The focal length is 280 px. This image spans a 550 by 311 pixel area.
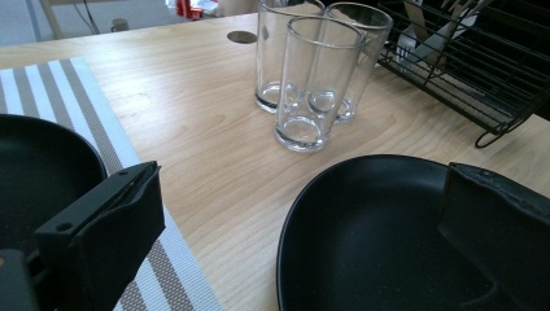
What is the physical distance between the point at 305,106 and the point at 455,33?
0.216 metres

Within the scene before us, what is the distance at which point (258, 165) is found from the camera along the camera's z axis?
0.857 ft

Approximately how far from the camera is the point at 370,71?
0.282 m

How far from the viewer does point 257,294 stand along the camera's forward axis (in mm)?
181

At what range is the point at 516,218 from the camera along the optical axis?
0.066m

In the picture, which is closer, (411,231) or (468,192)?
(468,192)

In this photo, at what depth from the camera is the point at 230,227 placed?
0.697 ft

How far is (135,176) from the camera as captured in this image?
0.077 meters

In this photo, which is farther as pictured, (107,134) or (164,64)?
(164,64)

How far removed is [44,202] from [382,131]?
1.043 feet

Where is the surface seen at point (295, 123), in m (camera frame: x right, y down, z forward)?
(0.019, -0.029, 0.260)

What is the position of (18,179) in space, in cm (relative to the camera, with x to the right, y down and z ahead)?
(-19.2, 1.8, 21.0)

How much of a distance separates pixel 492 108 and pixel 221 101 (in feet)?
1.096

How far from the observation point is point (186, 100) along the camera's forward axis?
316 millimetres

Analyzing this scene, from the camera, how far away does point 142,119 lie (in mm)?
285

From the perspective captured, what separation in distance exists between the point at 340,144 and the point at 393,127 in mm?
81

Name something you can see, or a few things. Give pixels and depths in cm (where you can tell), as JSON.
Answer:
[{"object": "black plate", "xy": [389, 246], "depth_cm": 20.3}, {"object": "glasses", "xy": [318, 78]}]
